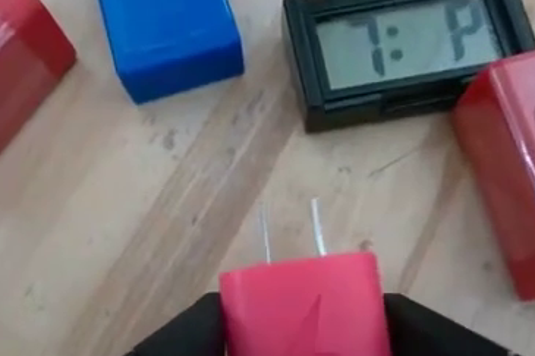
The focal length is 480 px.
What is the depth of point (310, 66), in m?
0.13
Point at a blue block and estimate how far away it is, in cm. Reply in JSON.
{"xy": [166, 24], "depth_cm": 12.9}
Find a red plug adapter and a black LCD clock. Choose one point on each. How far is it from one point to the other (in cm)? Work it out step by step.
Red plug adapter: at (310, 353), depth ≈ 9.0 cm
Black LCD clock: at (409, 46), depth ≈ 12.8 cm
Gap across the image ≈ 8.0 cm
Depth gap = 12.8 − 9.0 = 3.8 cm
Straight-line distance = √(gap across the image² + depth gap²) = √(8.0² + 3.8²) = 8.9 cm
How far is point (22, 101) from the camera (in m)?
0.13
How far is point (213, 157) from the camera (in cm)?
13.6
